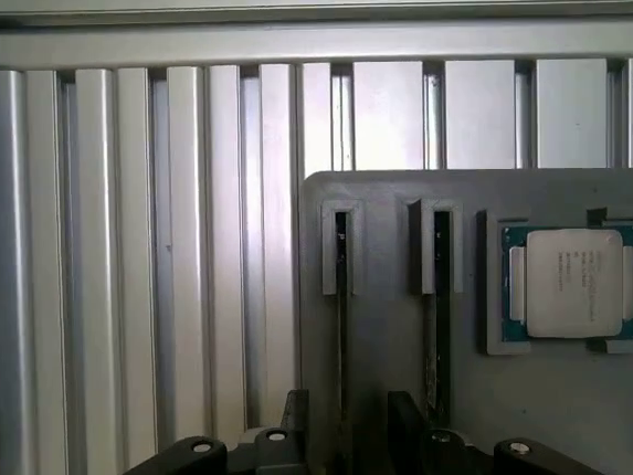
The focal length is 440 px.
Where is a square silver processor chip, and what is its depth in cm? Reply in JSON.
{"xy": [573, 264], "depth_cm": 16.7}
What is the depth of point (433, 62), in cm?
18.7
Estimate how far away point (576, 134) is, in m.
0.185
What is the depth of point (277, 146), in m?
0.185
